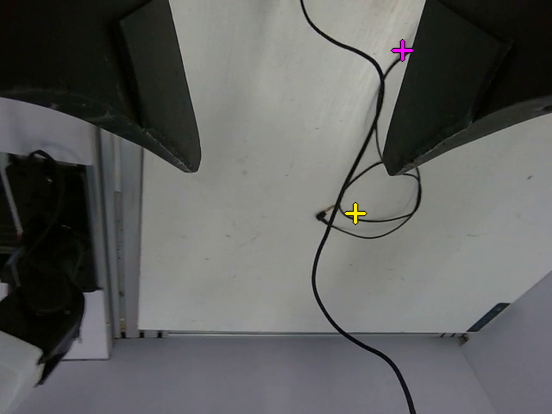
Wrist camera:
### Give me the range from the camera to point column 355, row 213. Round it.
approx. 0.44 metres

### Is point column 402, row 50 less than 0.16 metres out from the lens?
nope

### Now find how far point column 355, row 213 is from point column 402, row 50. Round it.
approx. 0.20 metres

